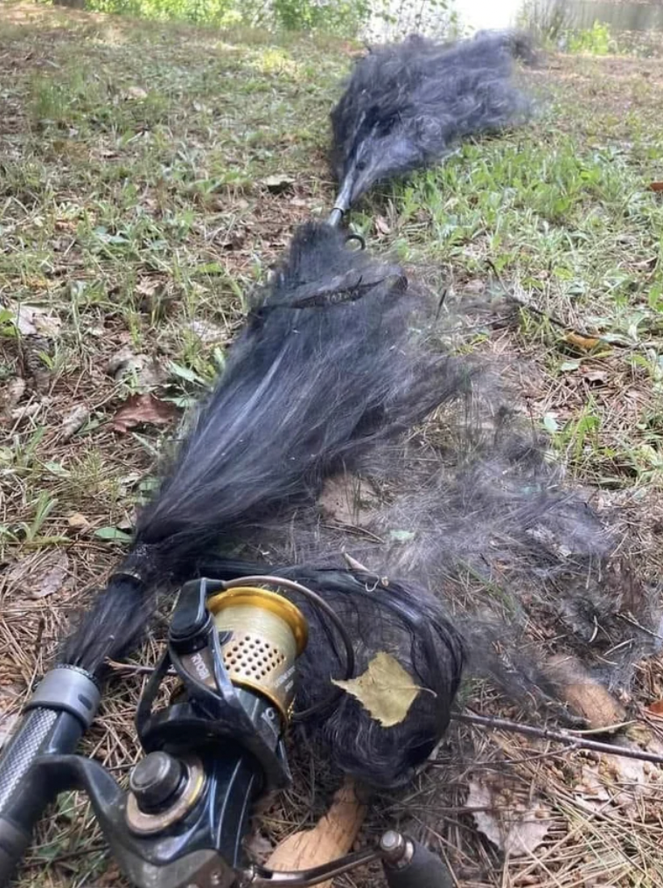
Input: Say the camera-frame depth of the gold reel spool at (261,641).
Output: 50.6cm.
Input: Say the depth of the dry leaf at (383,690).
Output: 51.2cm.
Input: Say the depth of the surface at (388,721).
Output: 50.3cm.
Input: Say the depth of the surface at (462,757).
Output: 53.7cm.
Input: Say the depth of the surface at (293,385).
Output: 71.4cm.
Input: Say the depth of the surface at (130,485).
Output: 68.9cm.
